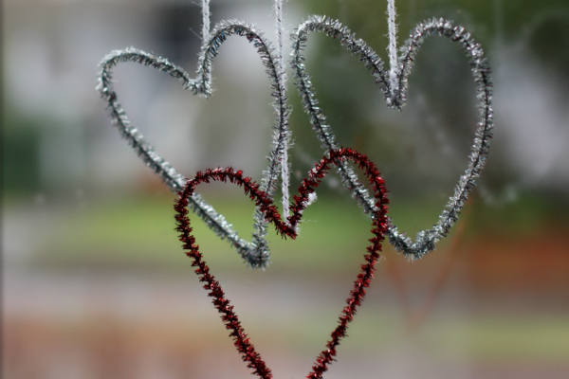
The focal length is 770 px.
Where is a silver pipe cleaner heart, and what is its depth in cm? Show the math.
Location: (396, 100)
Edge pixels: (326, 17), (455, 220)
Size in the image = √((455 − 326)² + (220 − 17)²) = 241 px
Actual size ≈ 9.7 cm
Distance = focal length × actual size / size in the image = 770 × 9.7 / 241 = 31.0 cm
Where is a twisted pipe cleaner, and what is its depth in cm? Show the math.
Location: (205, 90)
Edge pixels: (154, 54), (267, 261)
Size in the image = √((267 − 154)² + (261 − 54)²) = 236 px
Actual size ≈ 9.1 cm
Distance = focal length × actual size / size in the image = 770 × 9.1 / 236 = 29.7 cm
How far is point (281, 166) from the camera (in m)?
0.311
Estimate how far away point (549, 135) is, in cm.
38.1
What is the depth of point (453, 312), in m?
0.383
